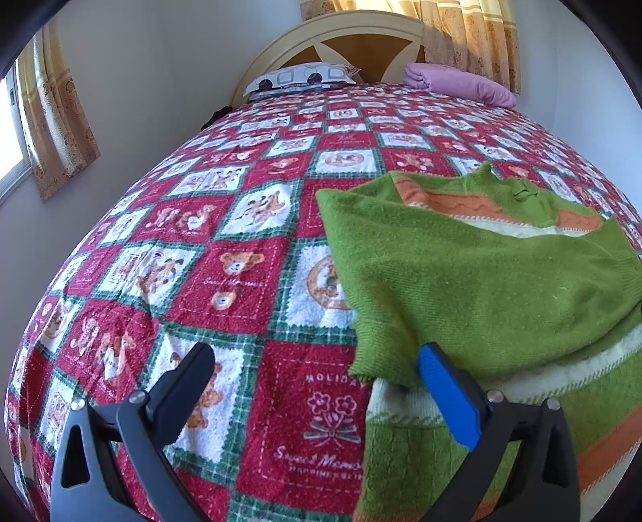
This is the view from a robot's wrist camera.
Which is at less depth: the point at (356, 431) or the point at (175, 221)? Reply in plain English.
Looking at the point at (356, 431) and the point at (175, 221), the camera sits closer to the point at (356, 431).
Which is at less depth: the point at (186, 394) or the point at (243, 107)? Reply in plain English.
Looking at the point at (186, 394) and the point at (243, 107), the camera sits closer to the point at (186, 394).
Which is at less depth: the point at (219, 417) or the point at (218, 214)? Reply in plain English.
Looking at the point at (219, 417) and the point at (218, 214), the camera sits closer to the point at (219, 417).
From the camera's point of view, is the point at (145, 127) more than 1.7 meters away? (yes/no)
No
